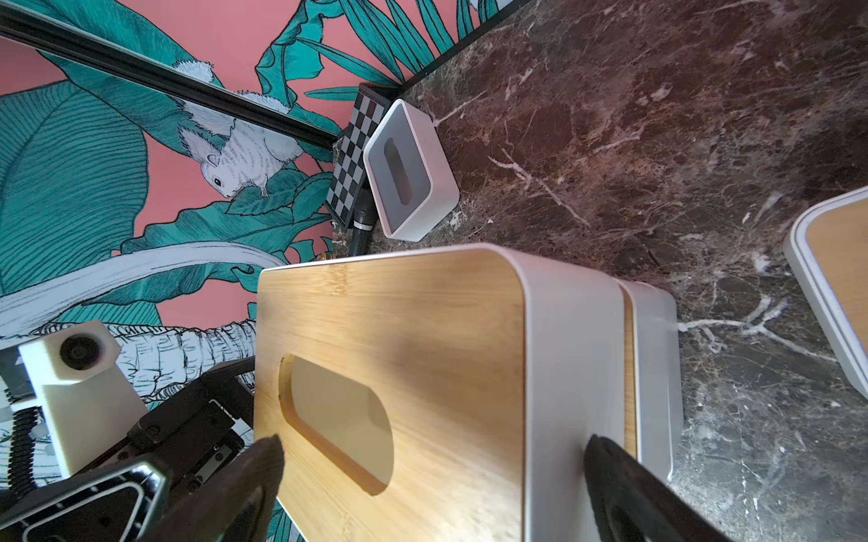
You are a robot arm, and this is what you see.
For pointing at the bamboo-lidded tissue box near 447,366, the required shift in the wrist image is up.
The depth at the bamboo-lidded tissue box near 447,366 is 87 millimeters.
